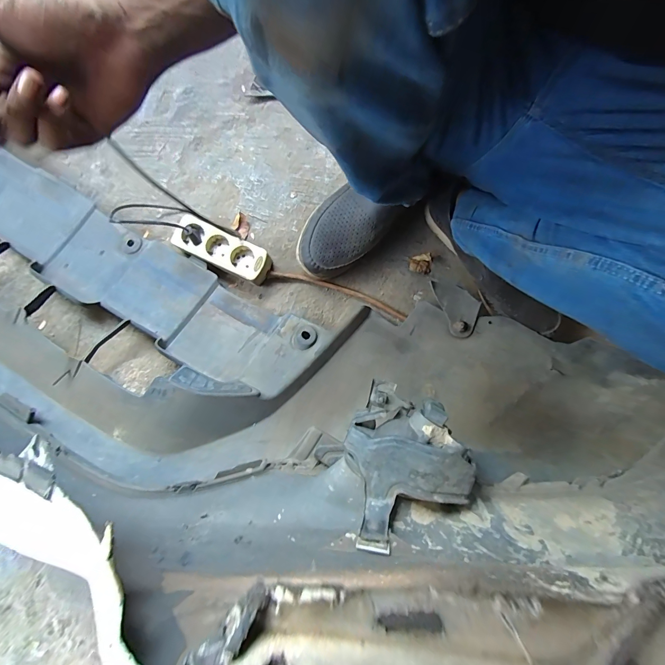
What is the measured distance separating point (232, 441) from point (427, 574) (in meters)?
0.307

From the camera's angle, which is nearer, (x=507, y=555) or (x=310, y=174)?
(x=507, y=555)

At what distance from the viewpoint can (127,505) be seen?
1.325ft

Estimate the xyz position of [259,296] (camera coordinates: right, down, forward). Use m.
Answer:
(-0.123, -0.059, 0.574)

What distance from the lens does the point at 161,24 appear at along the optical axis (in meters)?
0.256

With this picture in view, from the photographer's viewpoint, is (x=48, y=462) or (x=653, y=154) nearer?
(x=48, y=462)

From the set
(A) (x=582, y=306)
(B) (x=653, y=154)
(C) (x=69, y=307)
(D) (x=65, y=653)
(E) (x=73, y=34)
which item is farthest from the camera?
(C) (x=69, y=307)

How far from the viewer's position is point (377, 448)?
0.338 meters

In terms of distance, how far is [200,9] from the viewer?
276mm

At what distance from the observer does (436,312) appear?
564 millimetres

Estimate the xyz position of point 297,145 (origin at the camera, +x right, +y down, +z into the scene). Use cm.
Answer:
(-6.4, -32.6, 60.9)

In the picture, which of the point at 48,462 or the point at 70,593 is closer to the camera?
the point at 48,462

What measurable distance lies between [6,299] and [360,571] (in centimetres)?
65.2

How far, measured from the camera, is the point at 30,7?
0.689 ft

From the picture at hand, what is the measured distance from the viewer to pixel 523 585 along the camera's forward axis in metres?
0.236

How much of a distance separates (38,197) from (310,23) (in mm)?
641

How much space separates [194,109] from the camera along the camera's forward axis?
613 millimetres

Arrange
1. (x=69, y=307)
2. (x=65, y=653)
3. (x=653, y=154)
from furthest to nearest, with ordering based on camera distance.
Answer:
(x=69, y=307) > (x=65, y=653) > (x=653, y=154)

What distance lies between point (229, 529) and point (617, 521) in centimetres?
36.0

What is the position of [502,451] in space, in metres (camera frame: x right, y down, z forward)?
(0.213, 0.150, 0.451)

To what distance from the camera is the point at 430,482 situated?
0.331 meters

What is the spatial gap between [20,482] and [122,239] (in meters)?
0.412

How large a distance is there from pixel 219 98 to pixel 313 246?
346 millimetres
